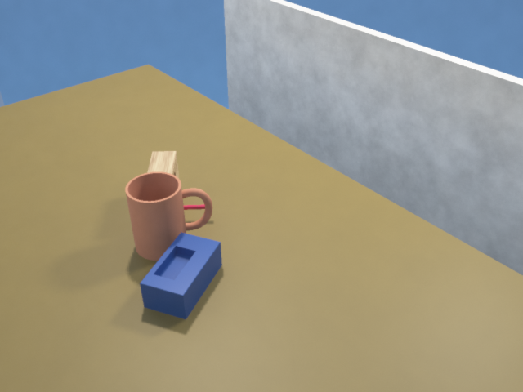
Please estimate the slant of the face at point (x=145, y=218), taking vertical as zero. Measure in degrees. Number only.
0
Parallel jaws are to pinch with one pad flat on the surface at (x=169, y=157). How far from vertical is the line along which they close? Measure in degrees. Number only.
0
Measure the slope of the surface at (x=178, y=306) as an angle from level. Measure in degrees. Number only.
90
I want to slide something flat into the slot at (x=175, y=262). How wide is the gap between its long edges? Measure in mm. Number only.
27
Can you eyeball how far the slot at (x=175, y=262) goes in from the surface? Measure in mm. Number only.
12
